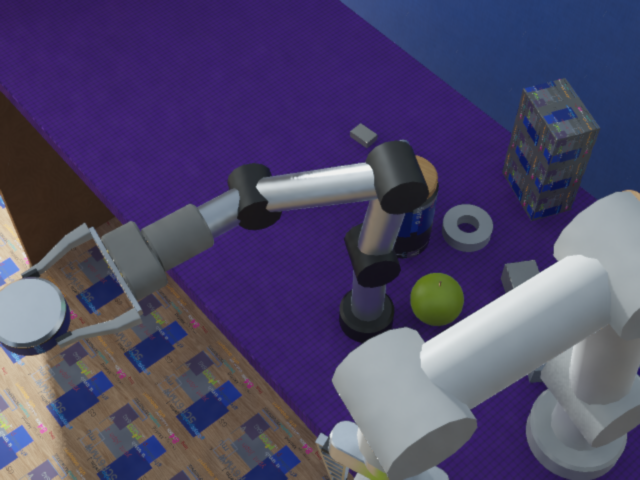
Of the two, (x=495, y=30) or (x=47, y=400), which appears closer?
(x=495, y=30)

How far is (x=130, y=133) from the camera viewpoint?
4.832 feet

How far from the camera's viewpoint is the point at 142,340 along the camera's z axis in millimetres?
2152

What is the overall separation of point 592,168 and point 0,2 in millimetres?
1149

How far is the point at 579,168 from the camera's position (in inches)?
51.59

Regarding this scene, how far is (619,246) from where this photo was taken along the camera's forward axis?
2.627 ft

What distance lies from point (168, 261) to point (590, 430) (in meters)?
0.51

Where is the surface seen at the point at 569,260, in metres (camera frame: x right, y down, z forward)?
(0.215, 0.018, 0.824)

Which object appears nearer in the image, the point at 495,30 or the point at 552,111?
the point at 552,111

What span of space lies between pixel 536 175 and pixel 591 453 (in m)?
0.39

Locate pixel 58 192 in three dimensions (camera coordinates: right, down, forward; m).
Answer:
(-0.590, -0.107, 2.159)

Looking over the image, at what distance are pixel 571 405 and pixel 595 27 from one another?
0.86 metres

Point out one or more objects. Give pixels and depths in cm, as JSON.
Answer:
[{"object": "block", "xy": [363, 135], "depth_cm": 145.7}, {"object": "box", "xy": [549, 148], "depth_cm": 126.4}]

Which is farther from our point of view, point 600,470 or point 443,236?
point 443,236

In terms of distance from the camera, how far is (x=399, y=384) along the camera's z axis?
2.586 ft

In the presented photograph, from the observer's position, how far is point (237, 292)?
1305 mm

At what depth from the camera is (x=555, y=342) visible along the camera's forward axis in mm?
803

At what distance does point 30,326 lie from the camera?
1051 millimetres
